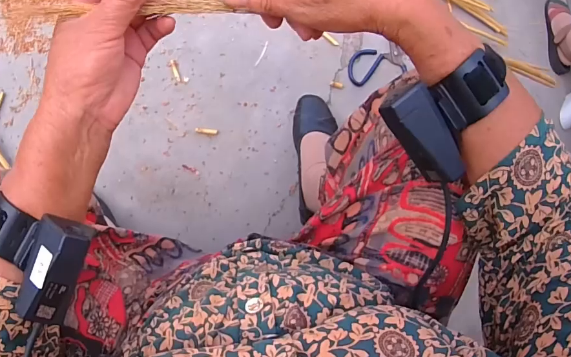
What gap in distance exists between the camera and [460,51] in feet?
0.77

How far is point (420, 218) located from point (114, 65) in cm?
27.1

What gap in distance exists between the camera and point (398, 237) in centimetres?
35.1

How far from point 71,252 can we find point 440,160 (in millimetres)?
236

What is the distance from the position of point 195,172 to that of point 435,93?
0.52 metres

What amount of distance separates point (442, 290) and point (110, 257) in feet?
1.09

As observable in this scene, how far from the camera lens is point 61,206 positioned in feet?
0.74

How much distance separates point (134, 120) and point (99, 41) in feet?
1.64

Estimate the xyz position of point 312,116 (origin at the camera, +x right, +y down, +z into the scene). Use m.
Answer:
(0.051, -0.111, 0.716)

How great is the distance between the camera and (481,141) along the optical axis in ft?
0.84

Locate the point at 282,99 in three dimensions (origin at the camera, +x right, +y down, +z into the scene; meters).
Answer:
(-0.002, -0.145, 0.730)

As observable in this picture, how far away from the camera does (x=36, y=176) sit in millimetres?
208

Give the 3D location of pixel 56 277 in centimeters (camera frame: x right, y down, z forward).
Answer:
(-12.7, 5.8, 19.4)

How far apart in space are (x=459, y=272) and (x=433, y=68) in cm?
20.2

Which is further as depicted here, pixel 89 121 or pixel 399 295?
pixel 399 295

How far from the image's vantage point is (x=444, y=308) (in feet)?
1.23

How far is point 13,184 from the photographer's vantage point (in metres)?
0.21

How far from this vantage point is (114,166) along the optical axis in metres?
0.67

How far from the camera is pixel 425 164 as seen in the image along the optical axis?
0.870 feet
